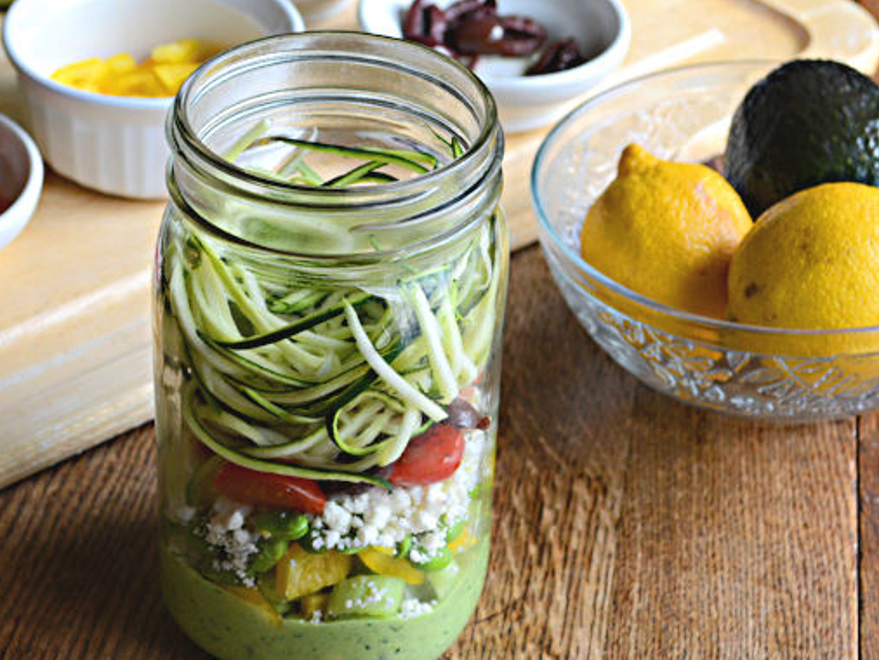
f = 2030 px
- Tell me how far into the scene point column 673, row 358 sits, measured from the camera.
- 675 mm
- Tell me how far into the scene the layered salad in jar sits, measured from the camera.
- 549 mm
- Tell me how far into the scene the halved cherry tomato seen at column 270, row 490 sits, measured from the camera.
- 567 mm
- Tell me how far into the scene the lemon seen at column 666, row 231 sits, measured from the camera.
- 671 mm
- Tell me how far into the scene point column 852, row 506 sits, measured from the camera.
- 679 mm
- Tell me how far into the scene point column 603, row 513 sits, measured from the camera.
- 672 mm
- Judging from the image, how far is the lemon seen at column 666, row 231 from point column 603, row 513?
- 95 mm
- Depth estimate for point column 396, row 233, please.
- 540 mm
